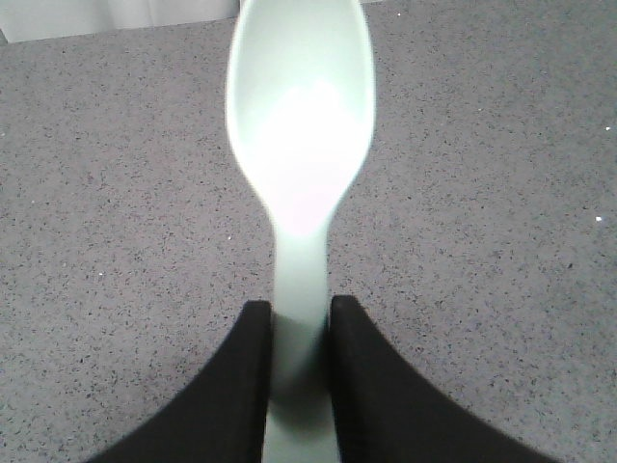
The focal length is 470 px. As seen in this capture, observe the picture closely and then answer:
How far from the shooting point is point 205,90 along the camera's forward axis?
539mm

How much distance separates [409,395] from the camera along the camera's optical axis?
0.250ft

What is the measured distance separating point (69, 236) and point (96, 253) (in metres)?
0.03

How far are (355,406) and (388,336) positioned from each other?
0.34 metres

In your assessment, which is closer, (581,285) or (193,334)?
(193,334)

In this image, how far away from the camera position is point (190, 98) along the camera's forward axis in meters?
0.53

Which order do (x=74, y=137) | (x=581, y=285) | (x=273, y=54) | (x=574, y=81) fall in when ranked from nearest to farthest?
(x=273, y=54) → (x=581, y=285) → (x=74, y=137) → (x=574, y=81)

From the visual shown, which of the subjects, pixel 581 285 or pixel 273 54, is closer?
pixel 273 54

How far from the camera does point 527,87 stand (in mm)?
551

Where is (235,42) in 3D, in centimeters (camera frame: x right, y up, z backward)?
(-1.7, 4.7, -13.4)

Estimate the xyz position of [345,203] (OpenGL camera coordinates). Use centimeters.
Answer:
(4.8, 0.8, -46.5)

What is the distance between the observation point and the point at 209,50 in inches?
22.51

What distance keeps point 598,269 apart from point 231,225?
0.33 m

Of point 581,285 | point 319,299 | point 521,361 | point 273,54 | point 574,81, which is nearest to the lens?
point 319,299

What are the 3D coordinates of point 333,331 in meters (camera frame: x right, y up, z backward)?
(0.008, -0.025, -0.101)

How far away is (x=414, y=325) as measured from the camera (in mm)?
403

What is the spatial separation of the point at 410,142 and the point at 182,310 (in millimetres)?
285

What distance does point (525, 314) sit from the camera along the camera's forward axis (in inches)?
16.13

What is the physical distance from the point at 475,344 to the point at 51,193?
0.41 m

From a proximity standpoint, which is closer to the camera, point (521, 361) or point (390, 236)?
point (521, 361)

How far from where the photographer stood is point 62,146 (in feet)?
1.62

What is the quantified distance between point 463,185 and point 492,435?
0.44m

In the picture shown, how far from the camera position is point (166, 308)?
0.41 metres
